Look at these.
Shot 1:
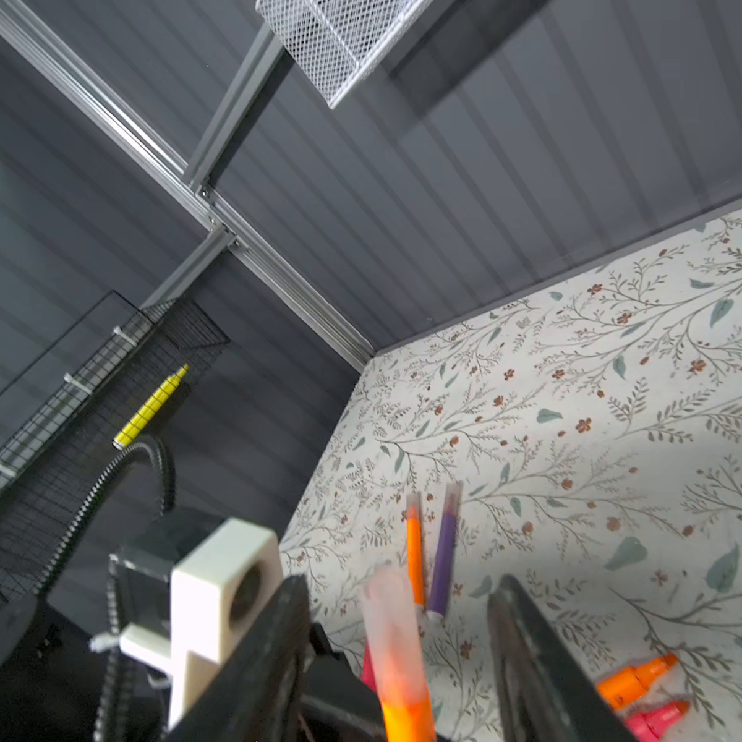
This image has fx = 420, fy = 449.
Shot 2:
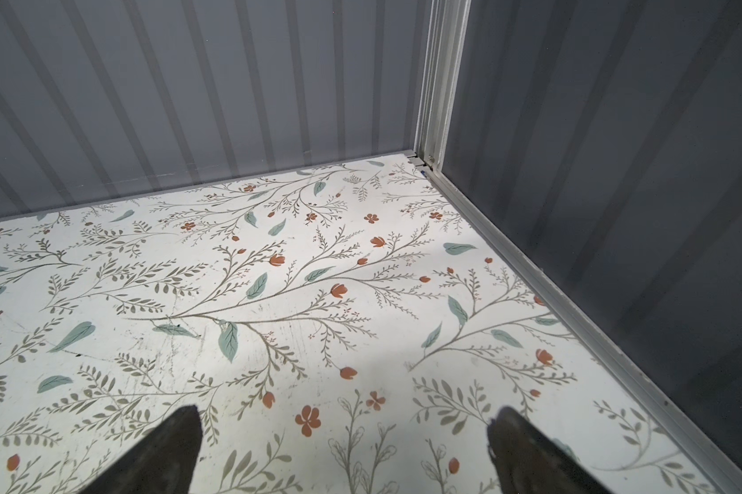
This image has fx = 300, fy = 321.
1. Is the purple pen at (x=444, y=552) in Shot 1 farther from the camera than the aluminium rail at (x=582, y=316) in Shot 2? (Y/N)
Y.
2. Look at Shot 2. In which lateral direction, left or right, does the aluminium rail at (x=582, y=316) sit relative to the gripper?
Right.
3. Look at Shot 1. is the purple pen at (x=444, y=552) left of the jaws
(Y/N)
N.
